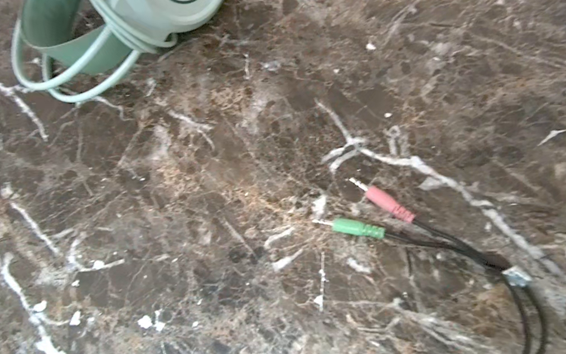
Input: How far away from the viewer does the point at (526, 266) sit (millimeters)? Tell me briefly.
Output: Somewhere near 205 millimetres.
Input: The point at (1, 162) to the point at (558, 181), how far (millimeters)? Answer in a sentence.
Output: That's roughly 470 millimetres.
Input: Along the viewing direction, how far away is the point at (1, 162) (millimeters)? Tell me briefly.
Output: About 387 millimetres.
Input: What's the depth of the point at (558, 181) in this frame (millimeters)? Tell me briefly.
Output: 211 millimetres.
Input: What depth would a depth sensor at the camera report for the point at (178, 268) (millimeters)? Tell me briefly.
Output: 284 millimetres, roughly.
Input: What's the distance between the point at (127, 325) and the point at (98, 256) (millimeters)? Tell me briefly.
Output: Straight line: 61 millimetres.
